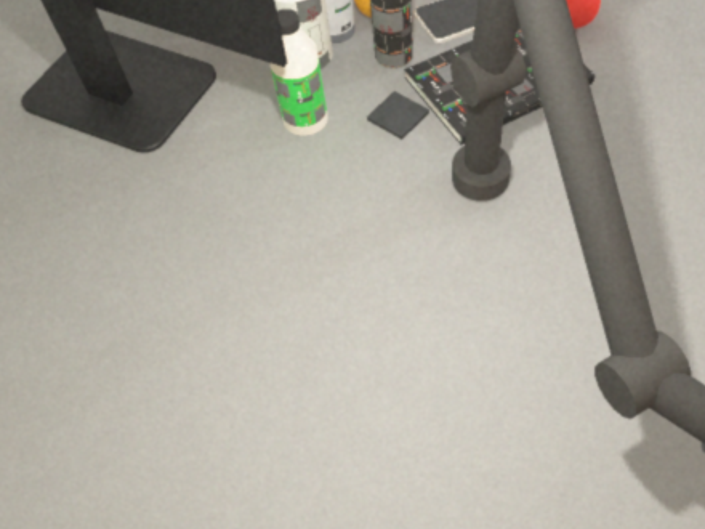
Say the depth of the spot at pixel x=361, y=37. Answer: Approx. 113.6 cm.
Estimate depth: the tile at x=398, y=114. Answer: Approx. 103.8 cm.
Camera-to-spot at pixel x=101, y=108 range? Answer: Approx. 108.5 cm.
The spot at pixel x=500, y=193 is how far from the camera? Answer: Approx. 95.0 cm.
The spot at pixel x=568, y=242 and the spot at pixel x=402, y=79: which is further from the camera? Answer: The spot at pixel x=402, y=79.
